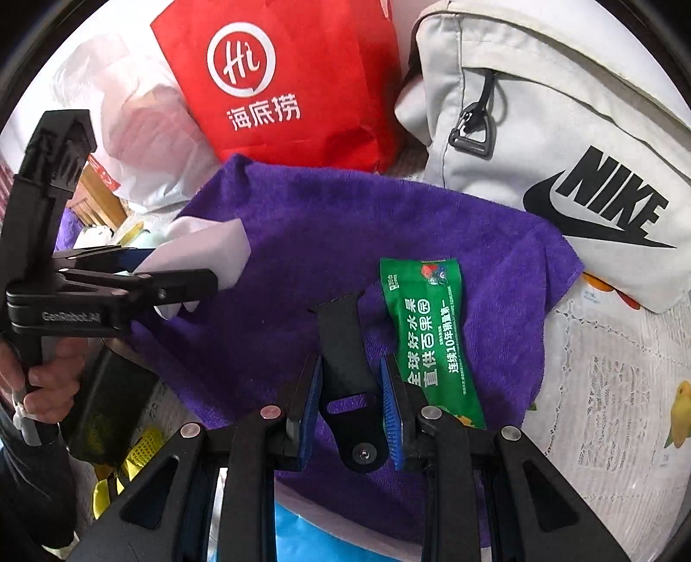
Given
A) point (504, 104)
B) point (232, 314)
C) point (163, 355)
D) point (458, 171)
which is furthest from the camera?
point (232, 314)

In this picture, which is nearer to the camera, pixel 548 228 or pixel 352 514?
pixel 352 514

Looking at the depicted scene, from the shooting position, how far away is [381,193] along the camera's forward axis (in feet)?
0.657

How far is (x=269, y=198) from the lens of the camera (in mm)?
252

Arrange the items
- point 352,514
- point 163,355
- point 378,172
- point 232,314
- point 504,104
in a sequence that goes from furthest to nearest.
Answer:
point 378,172, point 232,314, point 163,355, point 504,104, point 352,514

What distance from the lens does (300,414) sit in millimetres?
76

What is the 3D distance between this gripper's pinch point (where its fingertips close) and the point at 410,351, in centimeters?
3.6

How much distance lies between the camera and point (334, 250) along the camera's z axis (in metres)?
0.205

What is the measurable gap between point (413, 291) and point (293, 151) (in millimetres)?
191

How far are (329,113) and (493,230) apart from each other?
167 millimetres

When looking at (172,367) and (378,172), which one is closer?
(172,367)

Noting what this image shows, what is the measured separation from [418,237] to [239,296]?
0.147 meters

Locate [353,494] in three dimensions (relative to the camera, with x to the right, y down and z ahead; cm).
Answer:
(0.1, 9.5, 10.0)

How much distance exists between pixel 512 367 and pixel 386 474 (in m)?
0.084

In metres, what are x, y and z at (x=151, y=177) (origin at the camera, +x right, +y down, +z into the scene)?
(-0.272, -0.158, 0.259)

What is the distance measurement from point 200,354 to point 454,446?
0.589 feet

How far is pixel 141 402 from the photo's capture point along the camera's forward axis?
157 mm

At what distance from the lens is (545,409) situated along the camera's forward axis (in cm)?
11.8

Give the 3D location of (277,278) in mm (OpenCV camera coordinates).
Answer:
(-58, -12, 202)

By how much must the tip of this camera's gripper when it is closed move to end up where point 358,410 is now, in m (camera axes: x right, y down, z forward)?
(0.002, 0.012, -0.026)

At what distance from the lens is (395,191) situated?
0.194 m

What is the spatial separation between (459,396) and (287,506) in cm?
9.7

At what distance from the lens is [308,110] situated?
19.7 centimetres

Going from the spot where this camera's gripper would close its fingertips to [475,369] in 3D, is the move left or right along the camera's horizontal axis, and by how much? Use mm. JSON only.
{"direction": "right", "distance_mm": 66}

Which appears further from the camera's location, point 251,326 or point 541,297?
point 251,326

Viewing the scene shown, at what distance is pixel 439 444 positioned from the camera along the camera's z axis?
0.062m

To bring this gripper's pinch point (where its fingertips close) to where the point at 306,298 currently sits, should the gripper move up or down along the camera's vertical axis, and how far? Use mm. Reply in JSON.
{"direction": "up", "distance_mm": 33}
